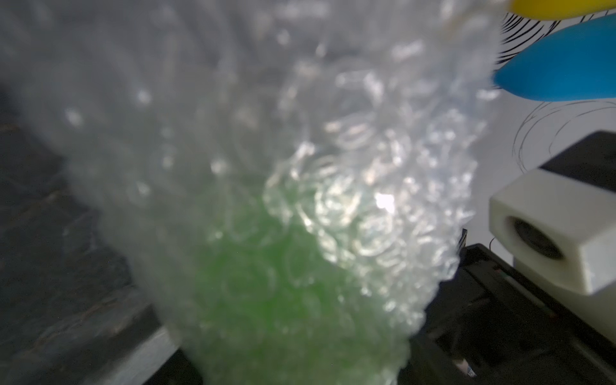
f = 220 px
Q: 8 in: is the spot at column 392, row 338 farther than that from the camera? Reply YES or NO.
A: NO
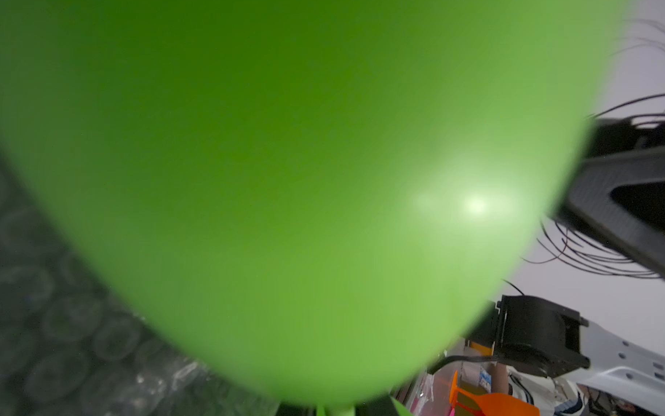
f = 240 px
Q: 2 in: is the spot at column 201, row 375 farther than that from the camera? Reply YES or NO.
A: YES
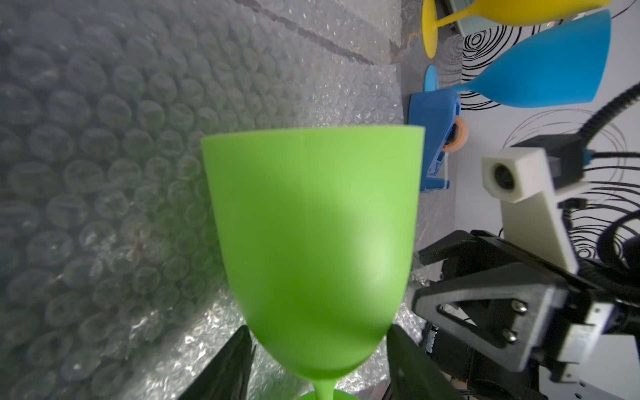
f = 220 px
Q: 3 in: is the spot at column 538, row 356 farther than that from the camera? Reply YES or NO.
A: YES
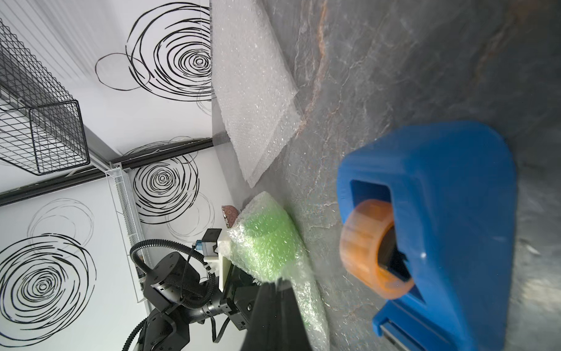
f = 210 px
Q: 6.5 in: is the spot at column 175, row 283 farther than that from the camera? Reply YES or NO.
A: YES
